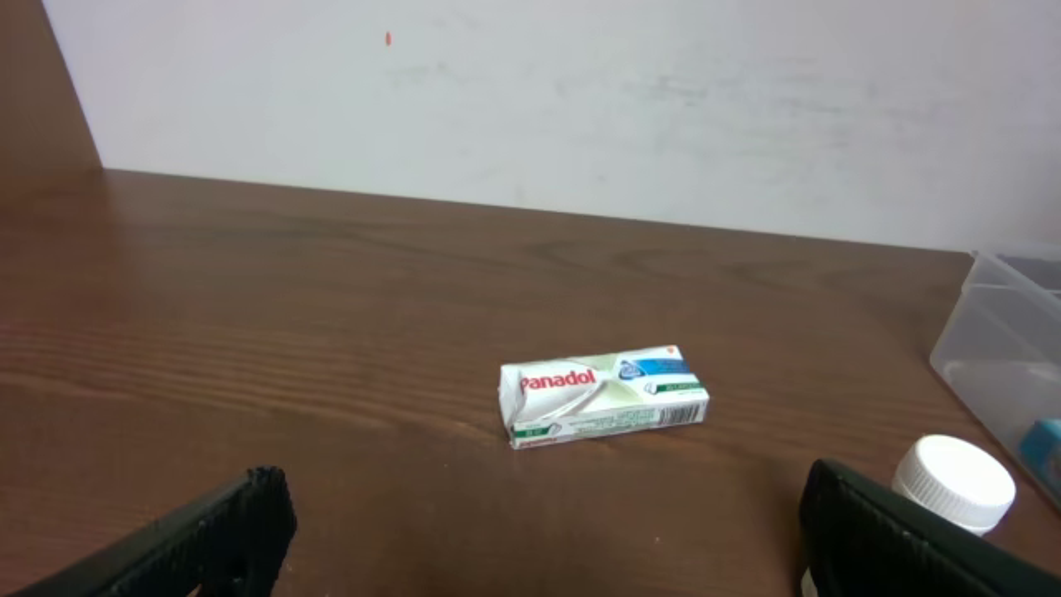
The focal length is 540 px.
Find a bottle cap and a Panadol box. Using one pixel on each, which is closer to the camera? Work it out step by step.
Bottle cap: pixel (952, 486), depth ≈ 17.3 cm
Panadol box: pixel (604, 398), depth ≈ 31.6 cm
Comparison: 17.3 < 31.6
Answer: bottle cap
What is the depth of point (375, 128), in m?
0.58
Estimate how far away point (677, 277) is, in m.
0.50
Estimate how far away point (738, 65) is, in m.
0.51
